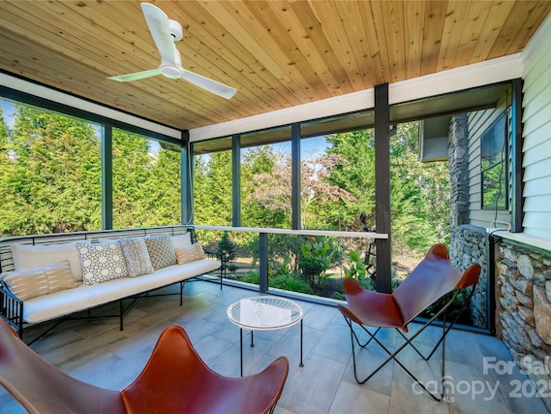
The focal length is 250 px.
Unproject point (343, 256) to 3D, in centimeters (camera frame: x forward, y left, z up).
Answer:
(371, -99, -72)

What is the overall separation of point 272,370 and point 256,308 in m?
1.16

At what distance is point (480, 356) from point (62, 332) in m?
4.10

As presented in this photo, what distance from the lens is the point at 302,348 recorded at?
2.32m

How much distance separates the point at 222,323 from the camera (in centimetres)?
289

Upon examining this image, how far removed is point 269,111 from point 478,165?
3390 millimetres

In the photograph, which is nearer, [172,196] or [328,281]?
[328,281]

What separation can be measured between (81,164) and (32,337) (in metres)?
2.45

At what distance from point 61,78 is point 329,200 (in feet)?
13.5

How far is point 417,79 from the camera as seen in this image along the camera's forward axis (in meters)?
2.93

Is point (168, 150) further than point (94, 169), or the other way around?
point (168, 150)

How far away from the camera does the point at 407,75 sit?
2877 mm

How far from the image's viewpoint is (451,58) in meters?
2.55

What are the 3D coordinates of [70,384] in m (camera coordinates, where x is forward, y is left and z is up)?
(0.99, 0.81, -0.70)

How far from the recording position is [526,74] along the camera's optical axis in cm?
238

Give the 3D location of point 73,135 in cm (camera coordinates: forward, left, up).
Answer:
(382, 310, 110)

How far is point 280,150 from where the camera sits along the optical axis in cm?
450

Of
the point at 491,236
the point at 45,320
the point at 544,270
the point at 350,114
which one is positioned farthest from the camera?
the point at 350,114

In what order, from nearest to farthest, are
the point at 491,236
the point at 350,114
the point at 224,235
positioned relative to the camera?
the point at 491,236, the point at 350,114, the point at 224,235

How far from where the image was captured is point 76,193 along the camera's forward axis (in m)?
3.78

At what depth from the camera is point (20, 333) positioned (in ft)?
7.01

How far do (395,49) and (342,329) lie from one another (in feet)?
9.38
